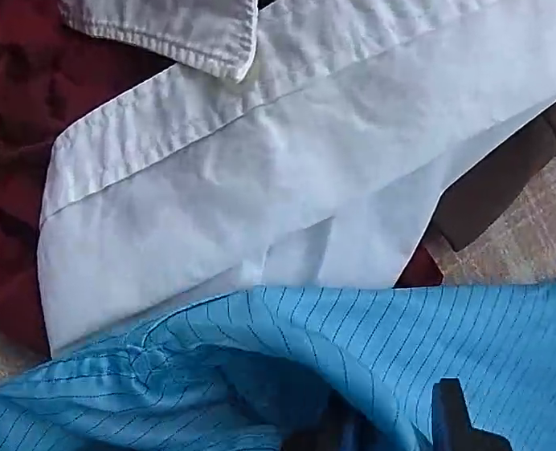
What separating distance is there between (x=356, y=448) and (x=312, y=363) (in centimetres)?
2.0

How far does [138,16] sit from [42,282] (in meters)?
0.085

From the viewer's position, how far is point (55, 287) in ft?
0.463

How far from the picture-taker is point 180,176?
0.431 feet

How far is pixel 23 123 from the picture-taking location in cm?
14.7

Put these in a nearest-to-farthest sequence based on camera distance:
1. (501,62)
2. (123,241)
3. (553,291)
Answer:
(501,62)
(123,241)
(553,291)

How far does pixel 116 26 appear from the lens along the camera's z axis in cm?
14.5

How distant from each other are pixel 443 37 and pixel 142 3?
90 millimetres

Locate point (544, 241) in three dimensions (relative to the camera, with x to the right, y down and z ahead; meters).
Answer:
(0.110, 0.006, 0.184)

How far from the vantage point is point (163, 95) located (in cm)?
13.0

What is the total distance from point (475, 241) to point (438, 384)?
90 millimetres

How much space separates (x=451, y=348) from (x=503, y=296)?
0.032 metres

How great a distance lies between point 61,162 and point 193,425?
8.4 cm

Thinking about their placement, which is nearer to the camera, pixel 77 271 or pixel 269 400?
pixel 269 400

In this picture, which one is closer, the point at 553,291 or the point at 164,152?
the point at 164,152

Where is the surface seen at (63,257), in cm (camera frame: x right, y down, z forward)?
(-6.6, 0.8, 14.0)

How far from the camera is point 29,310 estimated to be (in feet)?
0.478

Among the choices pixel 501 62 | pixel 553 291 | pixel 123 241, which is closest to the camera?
pixel 501 62

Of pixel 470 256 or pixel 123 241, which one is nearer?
pixel 123 241

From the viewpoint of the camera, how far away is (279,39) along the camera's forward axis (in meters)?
0.116

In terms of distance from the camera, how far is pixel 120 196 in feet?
0.445

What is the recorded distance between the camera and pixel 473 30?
11.1 centimetres

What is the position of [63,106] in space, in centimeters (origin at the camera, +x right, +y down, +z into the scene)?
(-7.2, -3.9, 14.9)
